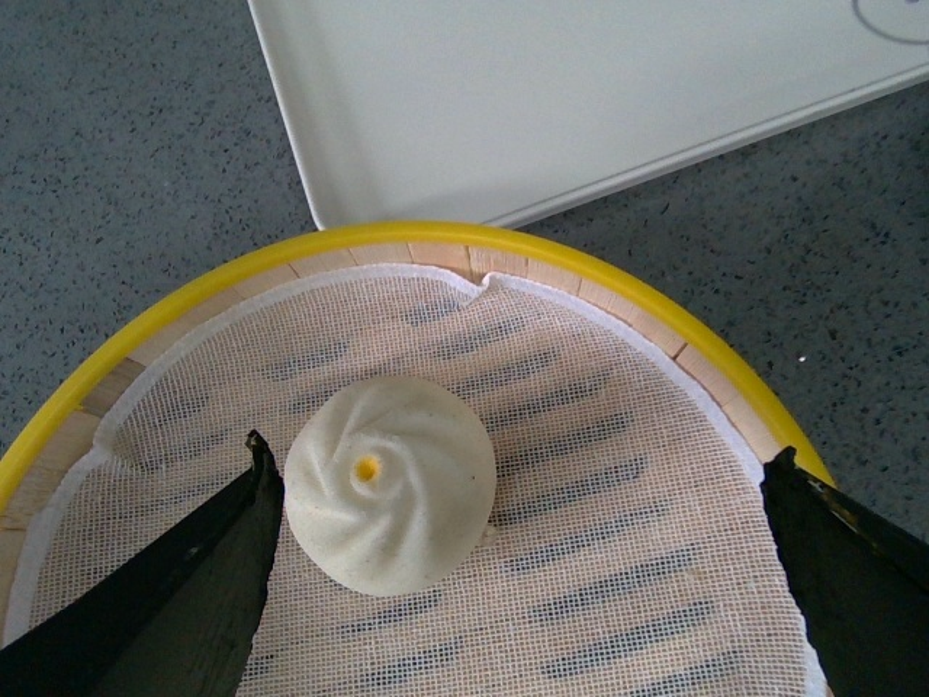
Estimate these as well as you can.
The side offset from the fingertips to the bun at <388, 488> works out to 27 mm left.
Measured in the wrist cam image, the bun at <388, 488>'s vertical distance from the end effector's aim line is 28 mm down.
